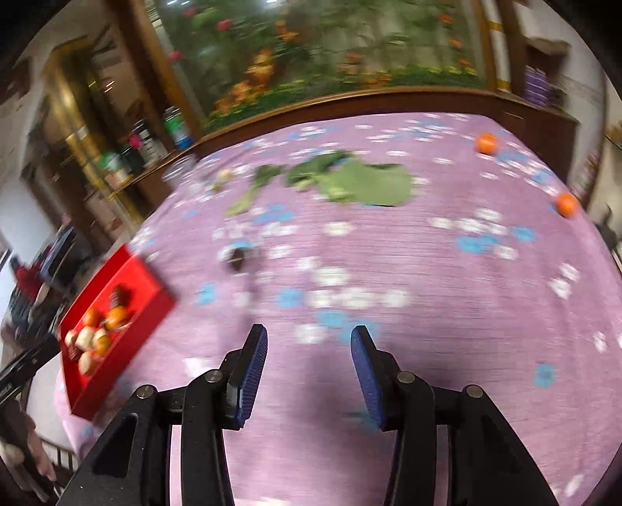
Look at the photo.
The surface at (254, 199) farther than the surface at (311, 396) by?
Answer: 21.3 cm
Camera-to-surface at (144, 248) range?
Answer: 40.2 cm
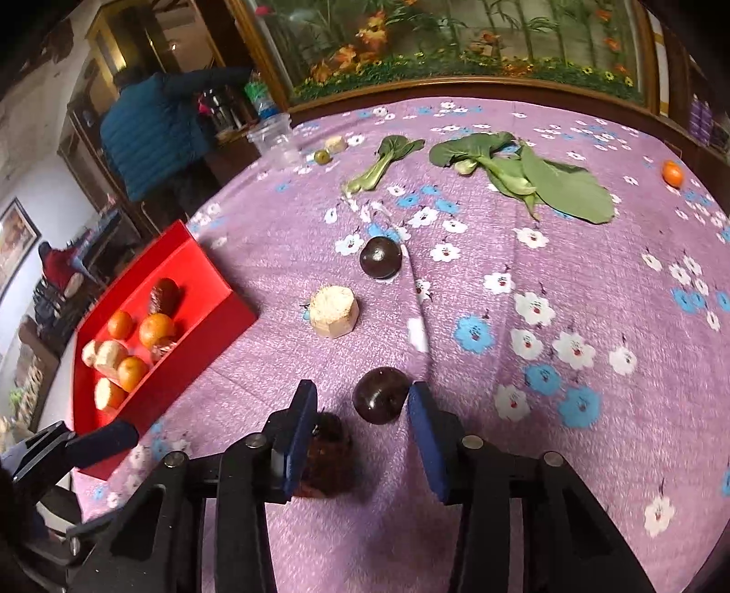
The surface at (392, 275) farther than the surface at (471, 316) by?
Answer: 3.6 cm
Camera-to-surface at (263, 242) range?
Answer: 27.1 cm
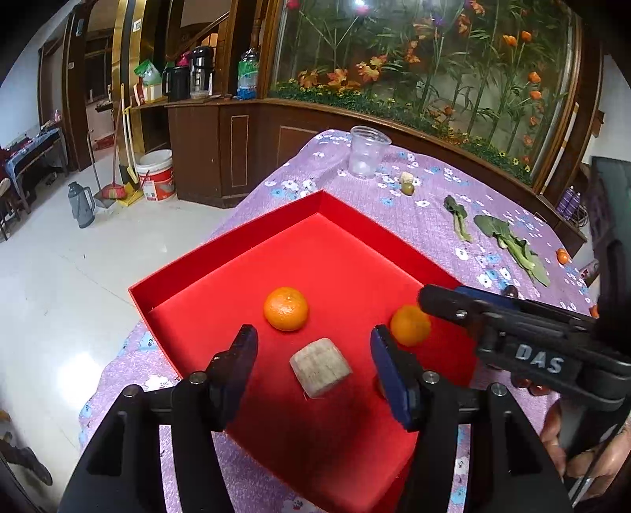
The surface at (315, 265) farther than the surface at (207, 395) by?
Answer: 17.1 cm
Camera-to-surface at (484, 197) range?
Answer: 53.7 cm
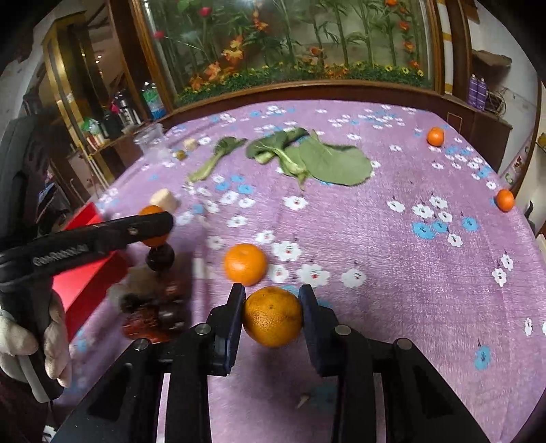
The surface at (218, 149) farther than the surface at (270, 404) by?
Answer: 25.8 cm
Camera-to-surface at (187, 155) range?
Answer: 41.1 cm
